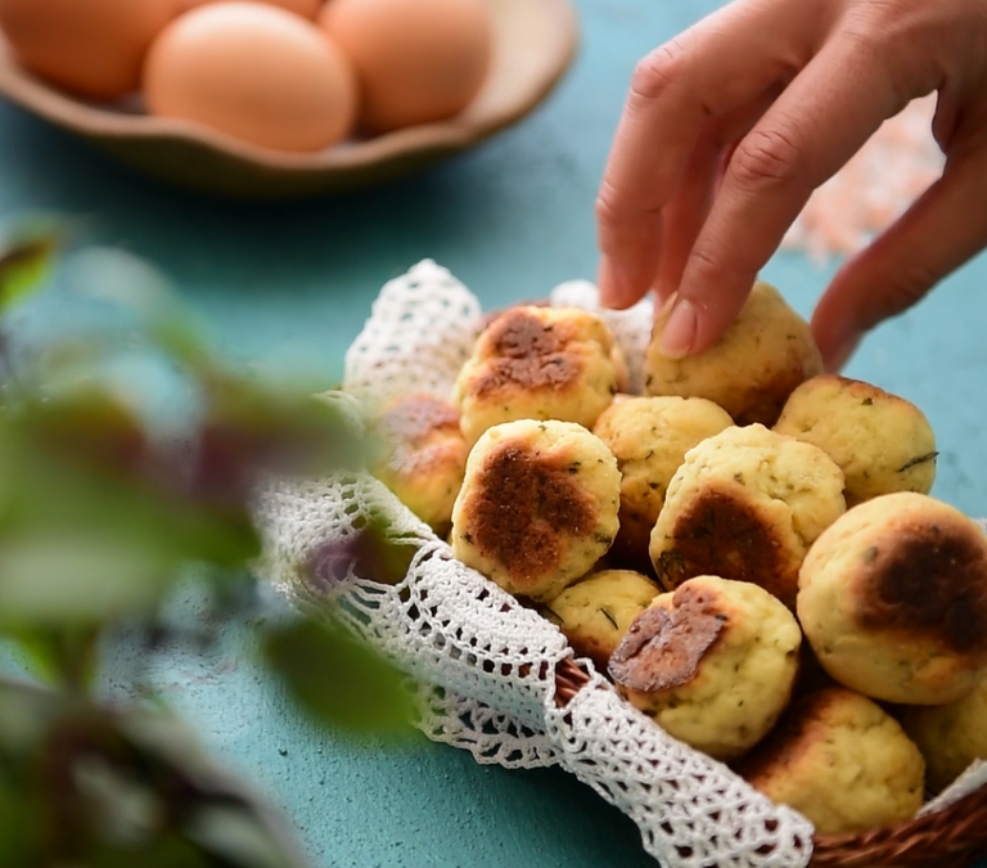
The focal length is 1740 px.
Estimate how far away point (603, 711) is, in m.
0.428
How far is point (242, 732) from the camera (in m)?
0.482
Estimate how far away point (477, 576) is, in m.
0.464
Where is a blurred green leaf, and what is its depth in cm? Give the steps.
Location: (338, 678)
Edge pixels: (267, 632), (408, 723)
Size in pixels = √((408 − 267)² + (723 − 632)²) = 168 px
Physical size ≈ 2.6 cm
Distance = focal length × physical size ÷ size in pixels = 1740 × 2.6 ÷ 168 = 26.9 cm
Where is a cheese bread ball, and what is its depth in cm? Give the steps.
Location: (710, 664)
Edge pixels: (609, 671), (797, 653)
Size in pixels = √((797 − 609)² + (671 − 653)²) = 189 px
Physical size ≈ 4.6 cm
Distance = focal length × physical size ÷ size in pixels = 1740 × 4.6 ÷ 189 = 42.3 cm
